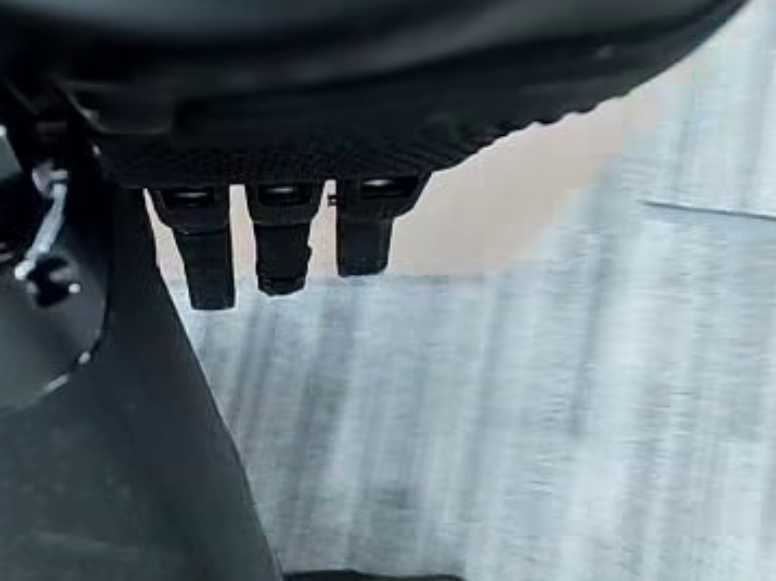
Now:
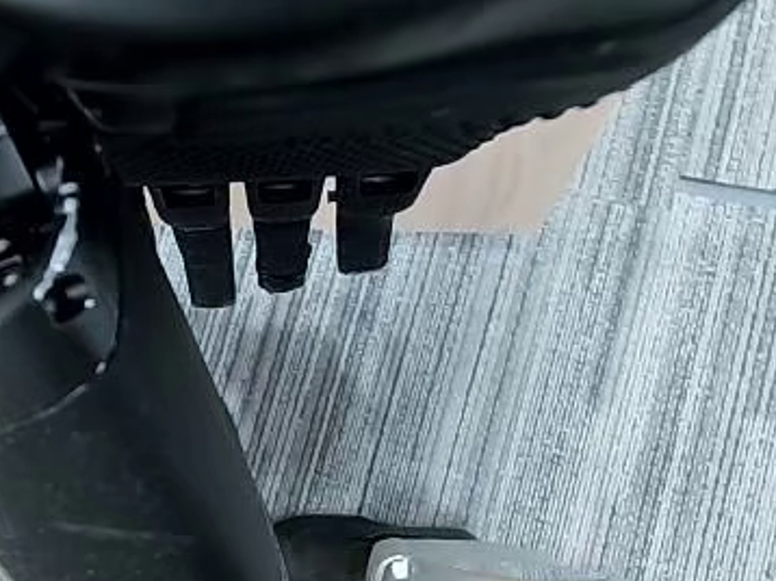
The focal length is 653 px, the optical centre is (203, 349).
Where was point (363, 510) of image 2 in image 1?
[354, 561]
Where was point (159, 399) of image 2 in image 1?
on the gripper
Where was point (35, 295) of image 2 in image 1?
moved
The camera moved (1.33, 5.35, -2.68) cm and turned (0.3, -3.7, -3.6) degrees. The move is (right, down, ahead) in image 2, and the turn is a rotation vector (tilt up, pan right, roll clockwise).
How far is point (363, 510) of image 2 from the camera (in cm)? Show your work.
Match in image 1: (354, 561)
Lens distortion: small
Without the rotation = (354, 561) rotated by (-0.3, 3.7, 3.6) degrees = (385, 579)
Shift in y = 579 - 510 = 69 px
Pixels from centre = 579 - 349 = 230 px
Depth = (focal length × move down - pixels from centre × move ahead) / shift = (653 × 5.35 - 230 × (-2.68)) / 69 = (3493.55 - (-616.4)) / 69 = 4109.95 / 69 = 59.6 cm
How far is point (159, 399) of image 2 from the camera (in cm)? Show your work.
Match in image 1: it moves with the camera, so can't triangulate
Estimated depth ≈ 9.2 cm
